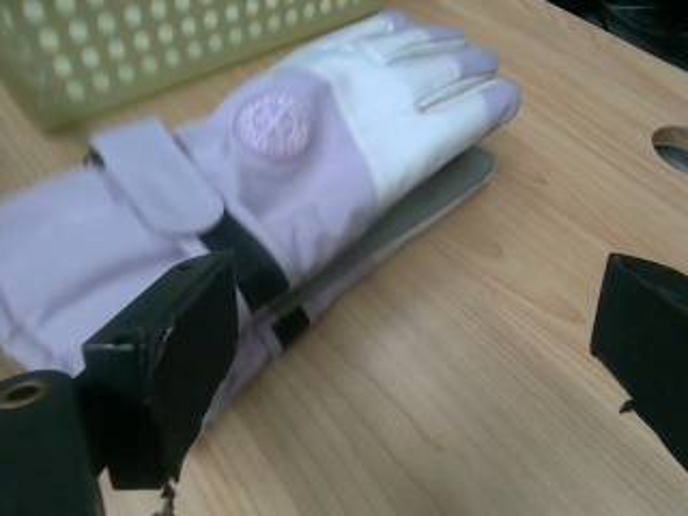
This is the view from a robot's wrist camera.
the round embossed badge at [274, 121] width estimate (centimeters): 2.8
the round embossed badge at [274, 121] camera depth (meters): 0.179
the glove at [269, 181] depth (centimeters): 17.3
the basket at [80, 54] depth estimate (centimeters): 25.6
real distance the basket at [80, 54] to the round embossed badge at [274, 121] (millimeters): 156
